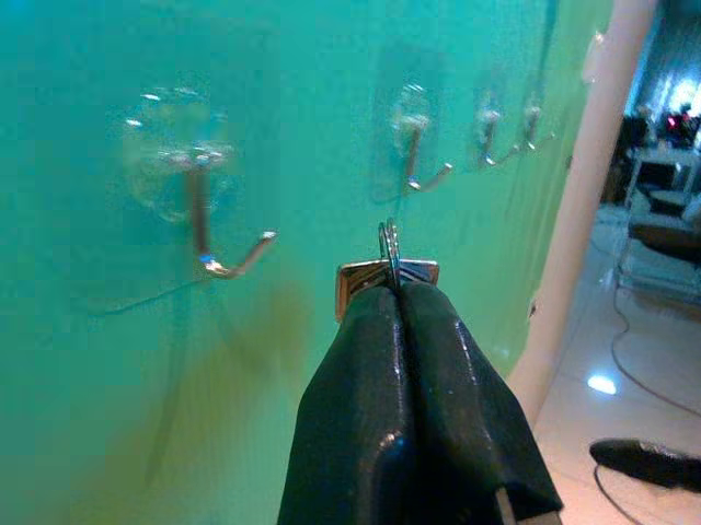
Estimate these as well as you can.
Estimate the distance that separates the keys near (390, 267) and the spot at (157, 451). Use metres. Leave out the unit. 0.077
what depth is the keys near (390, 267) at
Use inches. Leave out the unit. 4.4
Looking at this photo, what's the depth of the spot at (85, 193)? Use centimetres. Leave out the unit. 8.4
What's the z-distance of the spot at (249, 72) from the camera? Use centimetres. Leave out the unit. 10.6
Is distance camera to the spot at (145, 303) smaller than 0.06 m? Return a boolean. false
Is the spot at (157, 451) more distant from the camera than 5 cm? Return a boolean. true
